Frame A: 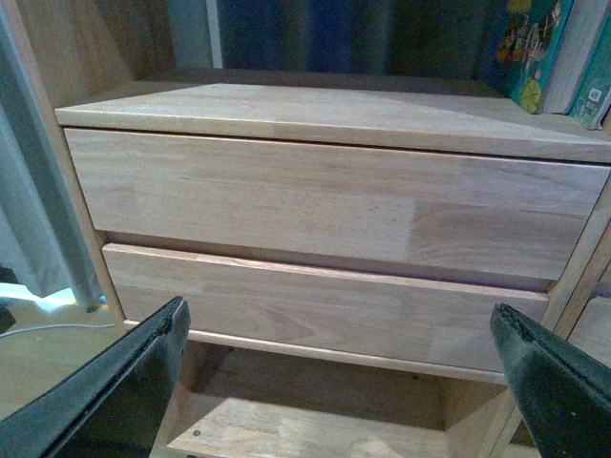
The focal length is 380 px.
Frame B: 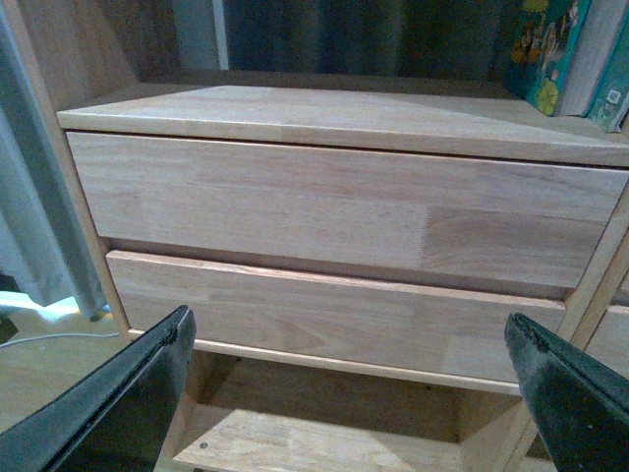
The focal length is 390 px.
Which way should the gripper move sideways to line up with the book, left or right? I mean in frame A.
Right.
